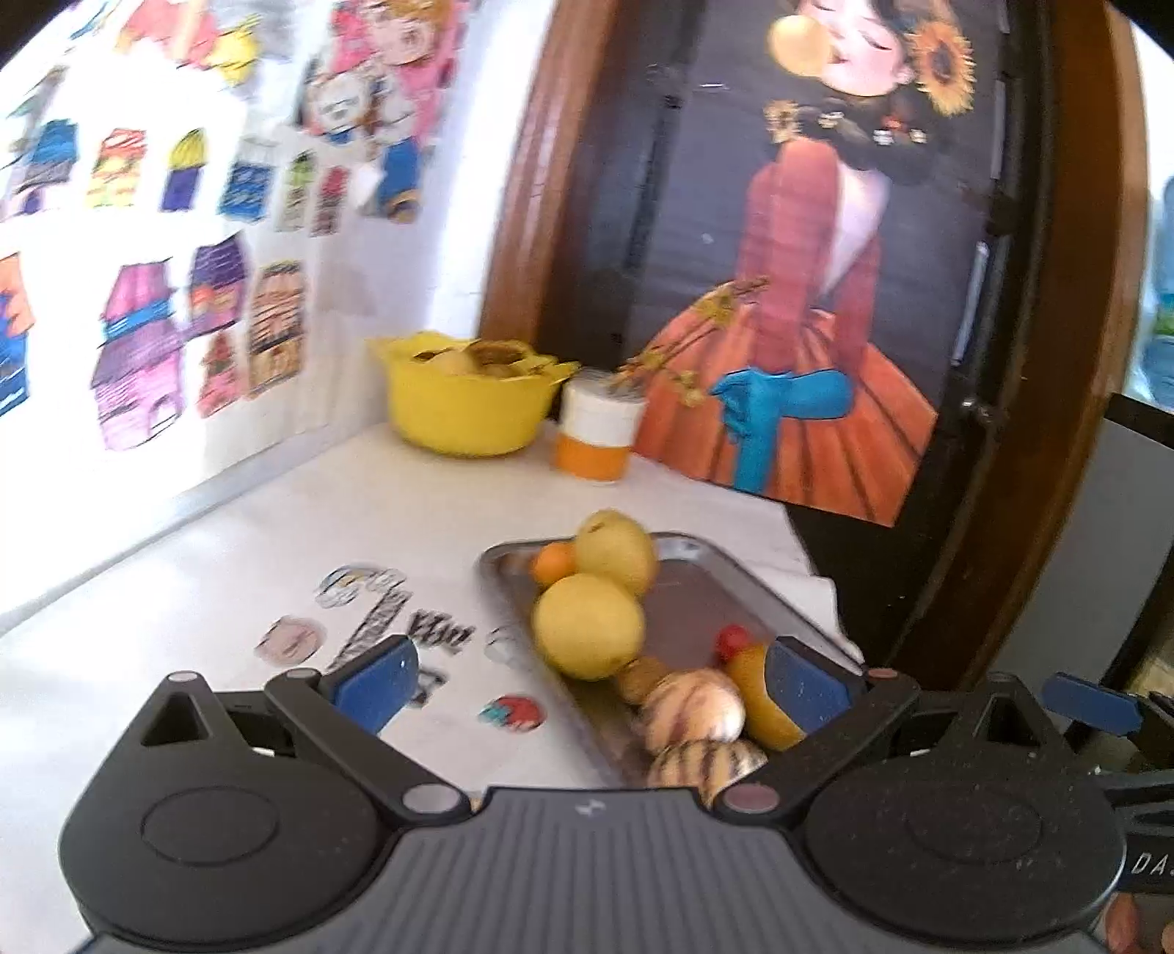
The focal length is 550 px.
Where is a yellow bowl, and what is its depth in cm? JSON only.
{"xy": [462, 415], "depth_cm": 49.9}
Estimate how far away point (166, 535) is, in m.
0.283
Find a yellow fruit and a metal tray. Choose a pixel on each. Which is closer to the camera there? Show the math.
Yellow fruit: pixel (588, 624), depth ~ 27.3 cm
Metal tray: pixel (703, 591), depth ~ 40.0 cm
Compare the depths: 27.3 < 40.0
Closer: yellow fruit
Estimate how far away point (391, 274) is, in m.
0.519
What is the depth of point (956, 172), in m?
0.672
